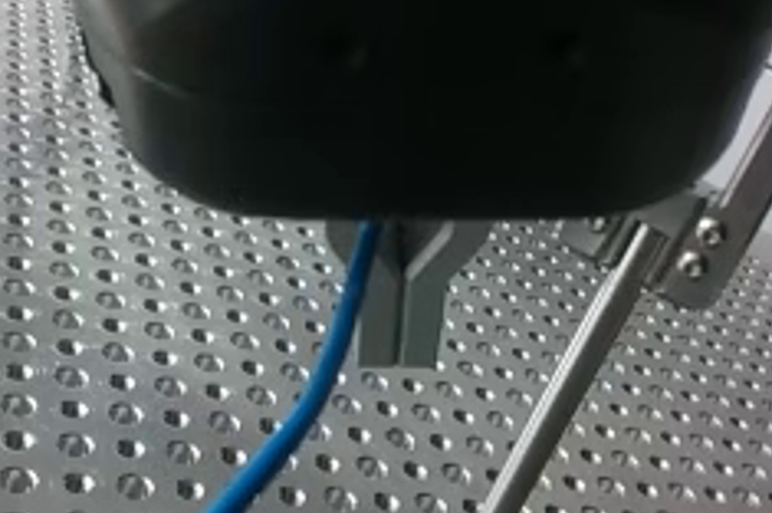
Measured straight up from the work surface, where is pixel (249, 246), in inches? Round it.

around 0 inches

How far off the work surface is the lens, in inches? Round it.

around 7 inches

